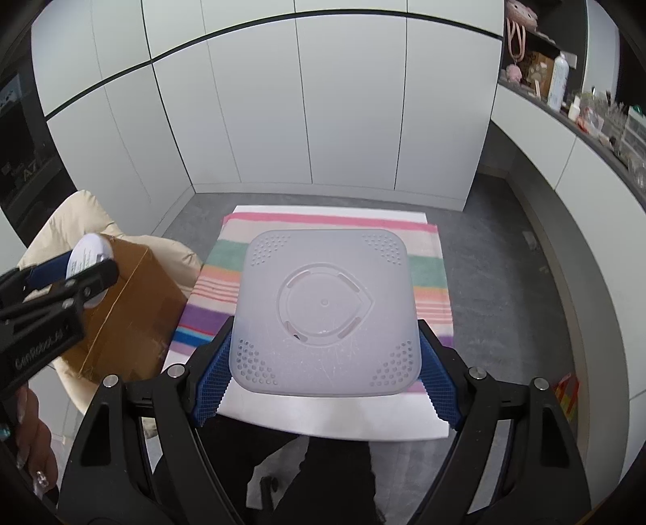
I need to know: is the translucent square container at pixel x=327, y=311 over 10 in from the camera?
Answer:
no
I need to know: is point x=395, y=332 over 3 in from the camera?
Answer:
yes
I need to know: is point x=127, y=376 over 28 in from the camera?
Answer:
no
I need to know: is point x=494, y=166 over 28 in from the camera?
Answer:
yes
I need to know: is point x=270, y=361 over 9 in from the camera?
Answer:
no
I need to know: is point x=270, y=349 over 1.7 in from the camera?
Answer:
yes
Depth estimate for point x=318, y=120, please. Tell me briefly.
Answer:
Looks like 43.0 in.
